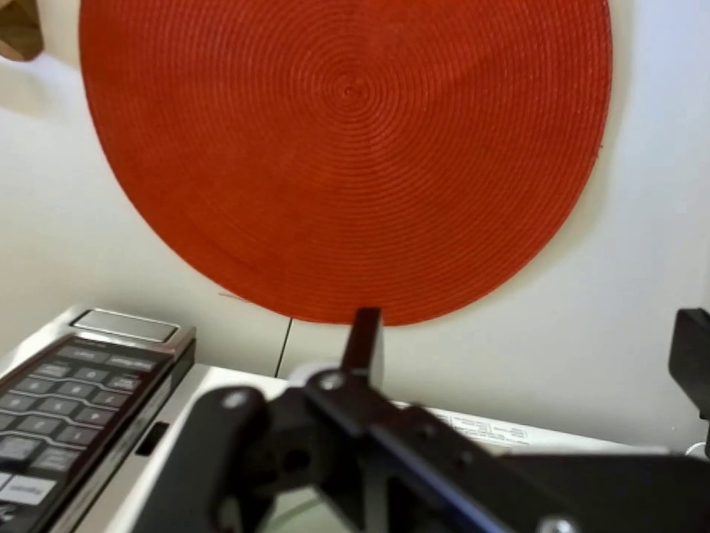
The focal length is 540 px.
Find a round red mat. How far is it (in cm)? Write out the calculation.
Location: (353, 148)
Edges: (109, 163), (594, 163)
Span in pixels = 594 - 109 = 485 px
Actual span ≈ 36.2 cm
Depth = focal length × actual span / span in pixels = 540 × 36.2 / 485 = 40.3 cm
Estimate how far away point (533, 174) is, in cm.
41.4
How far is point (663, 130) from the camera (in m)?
0.409
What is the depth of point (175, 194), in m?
0.408
